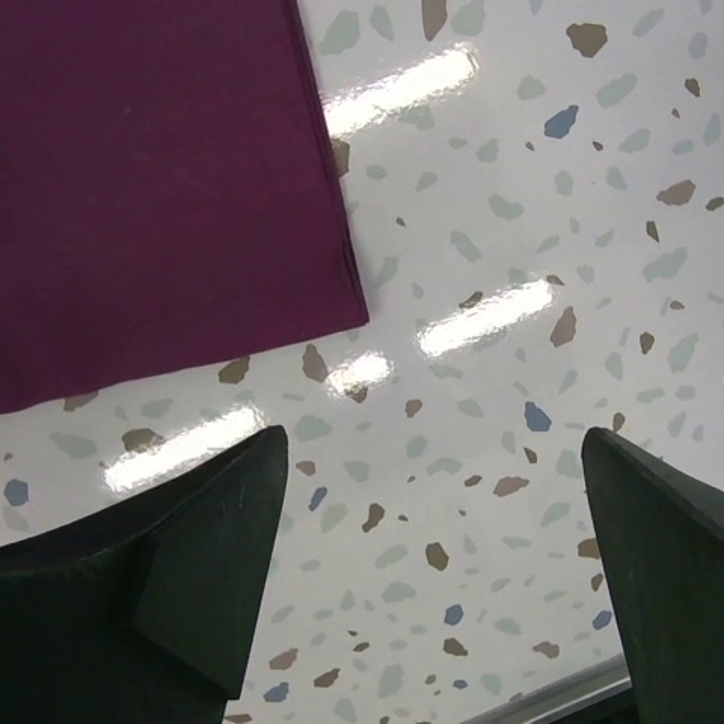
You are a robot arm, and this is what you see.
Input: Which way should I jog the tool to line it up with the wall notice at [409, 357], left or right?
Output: no wall notice in view
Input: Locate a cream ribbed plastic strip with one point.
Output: cream ribbed plastic strip not visible
